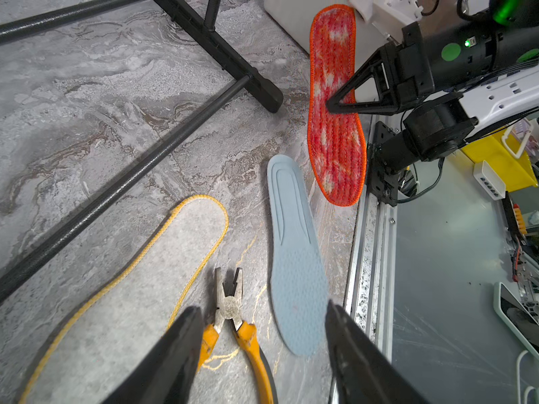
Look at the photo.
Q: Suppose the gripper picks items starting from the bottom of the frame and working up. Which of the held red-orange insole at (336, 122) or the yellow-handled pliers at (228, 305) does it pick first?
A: The yellow-handled pliers
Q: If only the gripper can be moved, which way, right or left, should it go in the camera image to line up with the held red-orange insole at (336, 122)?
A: Right
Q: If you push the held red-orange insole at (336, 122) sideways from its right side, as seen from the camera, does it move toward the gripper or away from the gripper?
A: Toward the gripper
